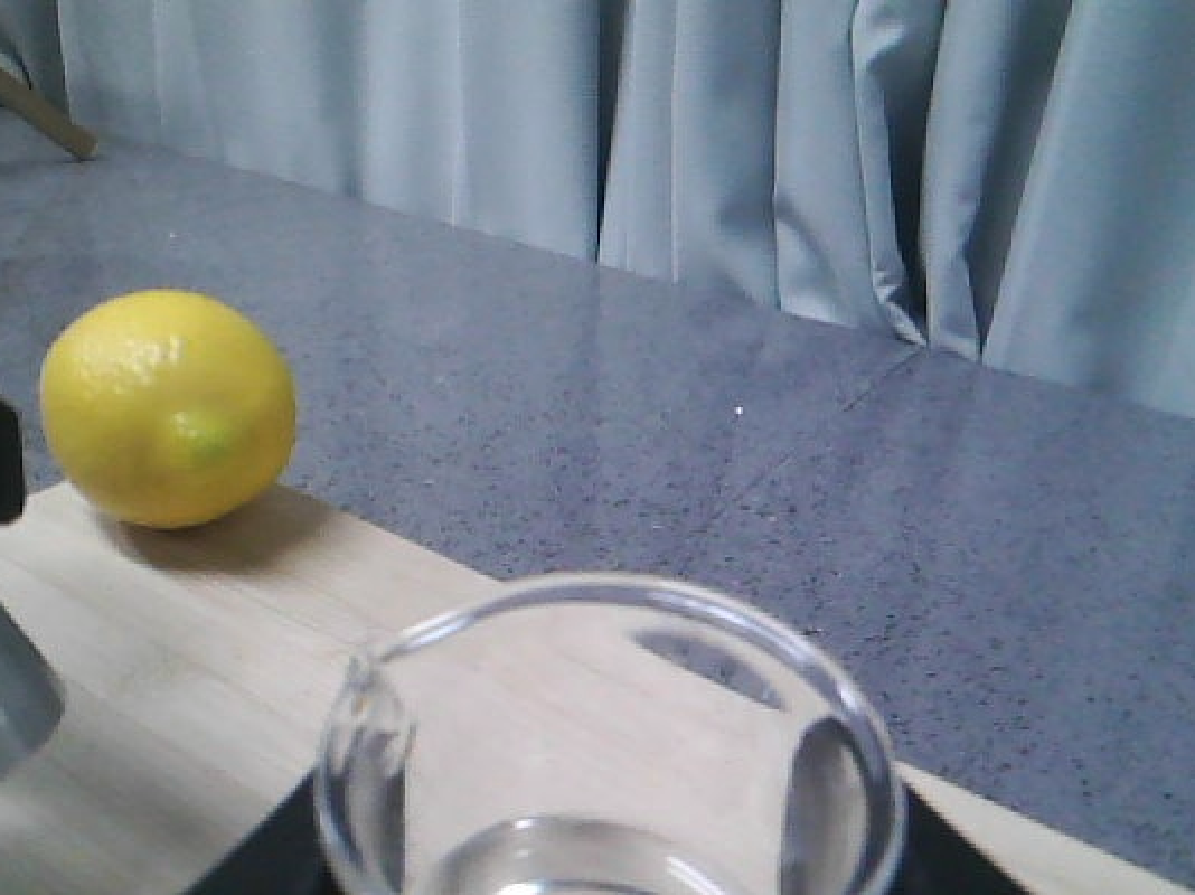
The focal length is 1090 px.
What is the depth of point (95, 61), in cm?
81.6
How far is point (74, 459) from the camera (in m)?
0.29
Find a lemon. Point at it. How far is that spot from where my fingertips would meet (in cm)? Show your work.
Where the fingertips would meet: at (614, 810), depth ≈ 11.7 cm
Lemon: at (164, 392), depth ≈ 28.0 cm
Ahead = object depth - fingertip depth = 28.0 - 11.7 = 16.3 cm
Right of the fingertips ≈ -11.3 cm
Down from the fingertips ≈ -6.2 cm
Straight-line distance = √(ahead² + right² + down²) = √(16.3² + (-11.3)² + (-6.2)²) = 20.8 cm
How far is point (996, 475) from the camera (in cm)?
43.6
